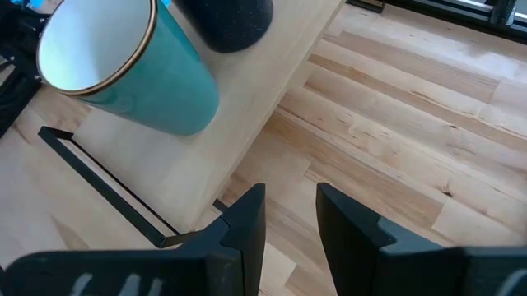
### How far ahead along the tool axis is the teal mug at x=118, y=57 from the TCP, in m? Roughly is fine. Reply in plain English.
Along where the gripper points, the separation between its tips and the teal mug at x=118, y=57 is 0.08 metres.

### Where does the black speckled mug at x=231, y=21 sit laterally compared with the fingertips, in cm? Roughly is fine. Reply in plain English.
With respect to the gripper tips, the lateral displacement of the black speckled mug at x=231, y=21 is 4 centimetres to the left.

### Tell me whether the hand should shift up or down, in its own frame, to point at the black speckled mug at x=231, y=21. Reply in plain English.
For pointing at the black speckled mug at x=231, y=21, the required vertical shift in the gripper frame is up.

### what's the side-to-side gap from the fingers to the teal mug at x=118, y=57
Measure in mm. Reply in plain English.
To be in line with the teal mug at x=118, y=57, the fingertips should slide 108 millimetres to the left.

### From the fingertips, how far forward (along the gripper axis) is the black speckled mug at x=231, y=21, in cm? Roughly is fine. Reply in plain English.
The axial distance from the jaws to the black speckled mug at x=231, y=21 is 17 centimetres.

